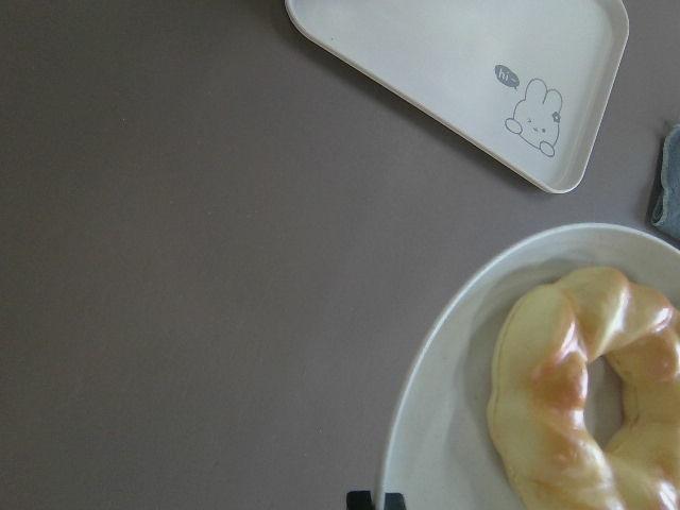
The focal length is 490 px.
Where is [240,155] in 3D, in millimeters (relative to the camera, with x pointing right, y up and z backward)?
(-71, 72, -350)

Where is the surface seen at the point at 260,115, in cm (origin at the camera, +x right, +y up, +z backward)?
(-5.7, 10.3, -35.7)

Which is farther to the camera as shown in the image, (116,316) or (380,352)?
(380,352)

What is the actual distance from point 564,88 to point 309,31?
0.836ft

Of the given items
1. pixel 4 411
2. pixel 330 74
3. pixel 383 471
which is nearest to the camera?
pixel 383 471

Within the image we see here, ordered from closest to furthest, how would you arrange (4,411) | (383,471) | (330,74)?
1. (383,471)
2. (4,411)
3. (330,74)

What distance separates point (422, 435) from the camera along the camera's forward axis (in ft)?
0.55

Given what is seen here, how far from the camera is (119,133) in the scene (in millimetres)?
322

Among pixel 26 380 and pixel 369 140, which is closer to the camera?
pixel 26 380

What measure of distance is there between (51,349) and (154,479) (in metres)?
0.11

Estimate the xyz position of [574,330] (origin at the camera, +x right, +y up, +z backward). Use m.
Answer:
(0.083, -0.026, -0.176)

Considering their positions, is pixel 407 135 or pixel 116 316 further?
pixel 407 135

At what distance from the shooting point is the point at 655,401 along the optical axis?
0.19 m

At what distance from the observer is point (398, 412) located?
164 millimetres

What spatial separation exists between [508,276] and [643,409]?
0.265 feet

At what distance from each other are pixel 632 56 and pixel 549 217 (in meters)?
0.21

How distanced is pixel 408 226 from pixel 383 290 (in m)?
0.06

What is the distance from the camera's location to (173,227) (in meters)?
0.33

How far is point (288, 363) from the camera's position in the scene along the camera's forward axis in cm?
35.5

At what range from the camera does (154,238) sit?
0.33 m

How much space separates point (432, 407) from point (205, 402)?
0.688 ft

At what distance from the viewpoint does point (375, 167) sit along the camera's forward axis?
38.8cm

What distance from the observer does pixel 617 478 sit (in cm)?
18.0
